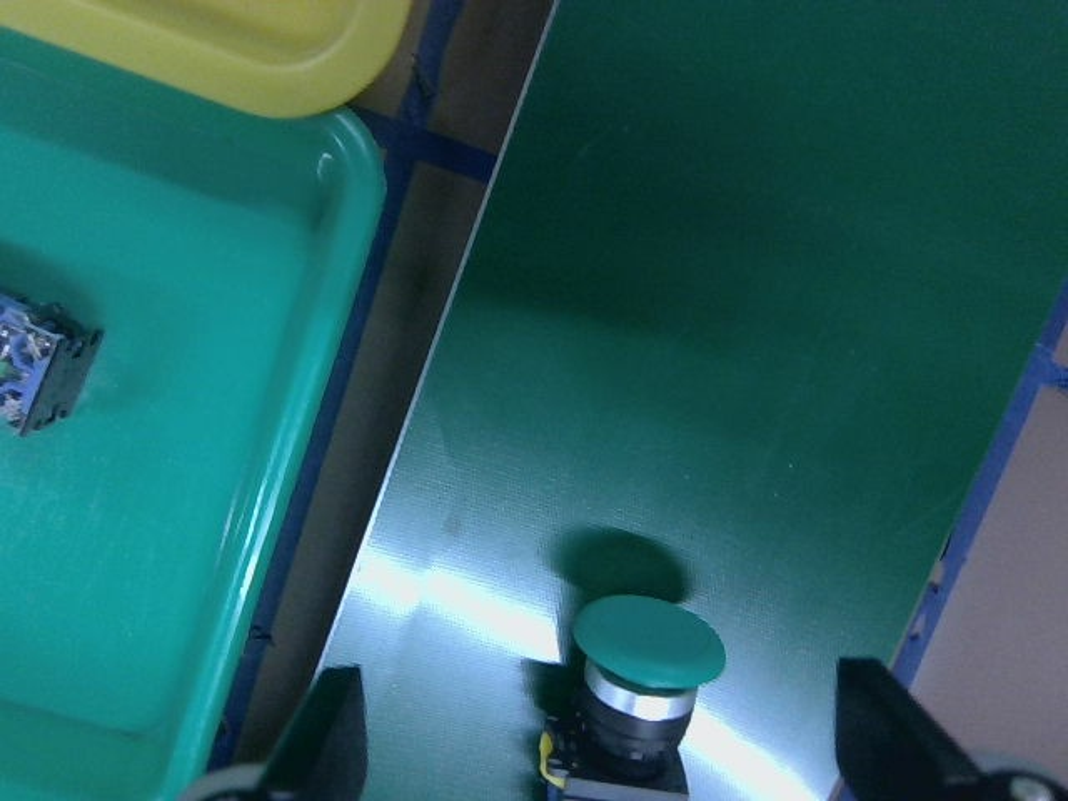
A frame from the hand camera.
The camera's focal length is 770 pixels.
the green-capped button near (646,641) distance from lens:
19.8 cm
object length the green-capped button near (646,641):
3.9 cm
